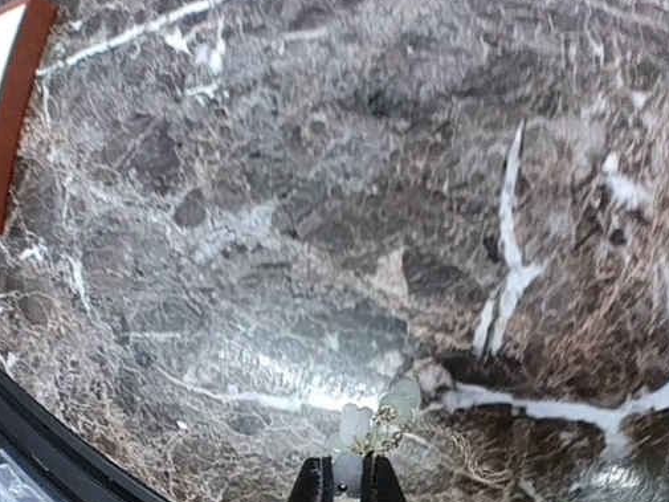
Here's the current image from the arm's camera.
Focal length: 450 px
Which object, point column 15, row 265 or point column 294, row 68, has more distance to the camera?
Point column 15, row 265.
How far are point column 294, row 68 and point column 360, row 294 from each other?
About 8.7 centimetres.
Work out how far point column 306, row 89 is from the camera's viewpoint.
About 15.9 centimetres.
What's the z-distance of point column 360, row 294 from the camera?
About 14.7 centimetres.
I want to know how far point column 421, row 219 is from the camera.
About 14.1 centimetres.
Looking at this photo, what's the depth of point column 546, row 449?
About 12.2 centimetres.
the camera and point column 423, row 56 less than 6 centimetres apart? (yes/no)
No.
